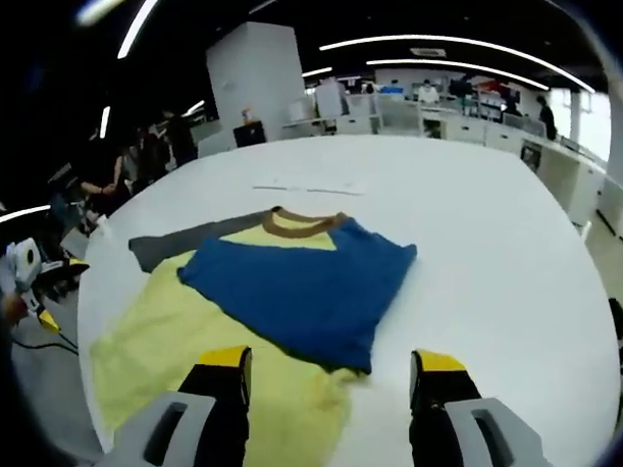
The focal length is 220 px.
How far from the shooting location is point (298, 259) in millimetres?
253

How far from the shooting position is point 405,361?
134mm

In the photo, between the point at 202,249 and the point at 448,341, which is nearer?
the point at 448,341

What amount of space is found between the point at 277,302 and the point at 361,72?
638.7 cm

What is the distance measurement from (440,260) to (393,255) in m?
0.06

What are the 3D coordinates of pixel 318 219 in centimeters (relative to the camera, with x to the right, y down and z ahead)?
(1.1, -2.0, 32.3)

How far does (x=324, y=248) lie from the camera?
264 mm

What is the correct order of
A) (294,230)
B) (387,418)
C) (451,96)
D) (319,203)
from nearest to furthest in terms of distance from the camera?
(387,418) < (294,230) < (319,203) < (451,96)

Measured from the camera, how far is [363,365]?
0.13 m

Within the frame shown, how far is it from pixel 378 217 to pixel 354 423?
26.5cm

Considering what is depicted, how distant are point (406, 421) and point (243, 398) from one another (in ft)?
0.38

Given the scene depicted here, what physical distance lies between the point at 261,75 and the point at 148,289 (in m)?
3.00

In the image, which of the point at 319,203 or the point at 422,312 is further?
the point at 319,203

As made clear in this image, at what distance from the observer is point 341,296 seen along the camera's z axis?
7.53 inches

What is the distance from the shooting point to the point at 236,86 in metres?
2.34

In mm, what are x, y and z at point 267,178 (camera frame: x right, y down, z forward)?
(-119, -148, 565)

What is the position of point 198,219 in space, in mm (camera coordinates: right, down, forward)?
(-260, -35, 449)

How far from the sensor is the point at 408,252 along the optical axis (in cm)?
22.1

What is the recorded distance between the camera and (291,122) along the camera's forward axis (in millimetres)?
2477

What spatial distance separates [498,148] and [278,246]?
223.9 centimetres

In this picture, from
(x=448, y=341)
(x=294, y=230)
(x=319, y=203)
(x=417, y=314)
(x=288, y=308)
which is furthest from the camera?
(x=319, y=203)

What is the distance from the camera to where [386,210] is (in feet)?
1.05

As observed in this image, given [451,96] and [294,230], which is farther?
[451,96]
